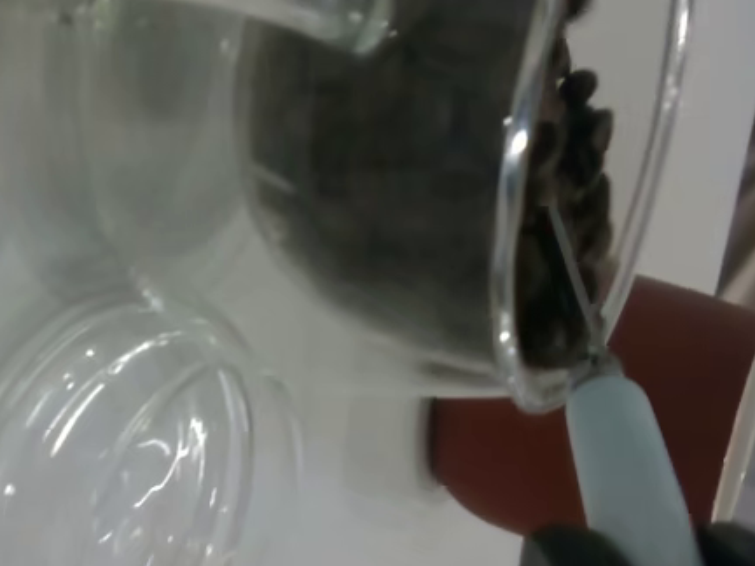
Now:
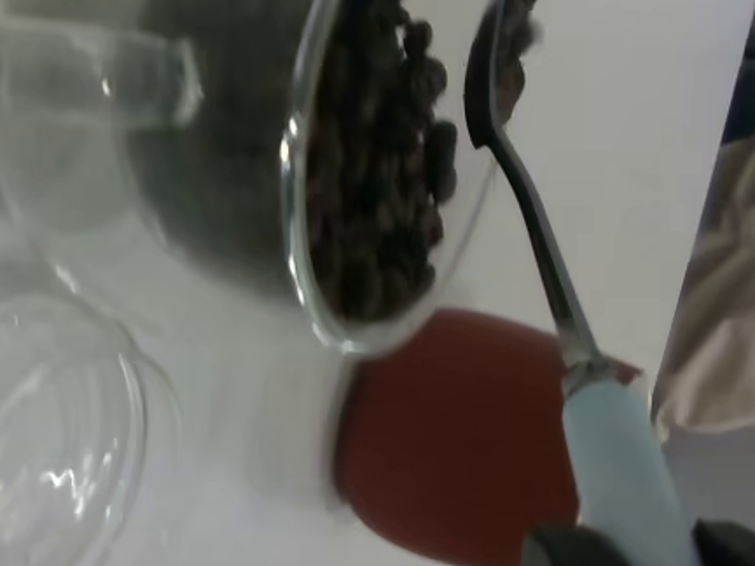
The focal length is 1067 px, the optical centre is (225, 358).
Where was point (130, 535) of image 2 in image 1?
[236, 558]
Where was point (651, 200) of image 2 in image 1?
[708, 122]
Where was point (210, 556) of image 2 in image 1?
[314, 565]
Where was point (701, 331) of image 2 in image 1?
[744, 250]
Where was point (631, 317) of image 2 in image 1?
[689, 247]
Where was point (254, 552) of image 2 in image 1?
[355, 554]
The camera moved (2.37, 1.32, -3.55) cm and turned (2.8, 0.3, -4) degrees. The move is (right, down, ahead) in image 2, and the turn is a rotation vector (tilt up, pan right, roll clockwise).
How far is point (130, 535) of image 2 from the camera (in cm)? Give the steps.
In image 1: (236, 558)
Lens distortion: small
With the camera's turn undone = (236, 558) rotated by (-2.8, -0.3, 4) degrees = (215, 613)
Disparity in x = 215 - 130 = 85 px
Pixels from centre = 215 - 225 = -10 px
Depth = (focal length × move right - pixels from centre × move ahead) / disparity = (1067 × 2.37 - (-10) × (-3.55)) / 85 = (2528.79 - 35.5) / 85 = 2493.29 / 85 = 29.3 cm
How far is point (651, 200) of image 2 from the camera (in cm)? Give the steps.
In image 1: (708, 122)
Lens distortion: small
With the camera's turn undone = (708, 122) rotated by (-2.8, -0.3, 4) degrees = (710, 210)
Disparity in x = 710 - 651 = 59 px
Pixels from centre = 710 - 225 = 485 px
Depth = (focal length × move right - pixels from centre × move ahead) / disparity = (1067 × 2.37 - 485 × (-3.55)) / 59 = (2528.79 - (-1721.75)) / 59 = 4250.54 / 59 = 72.0 cm
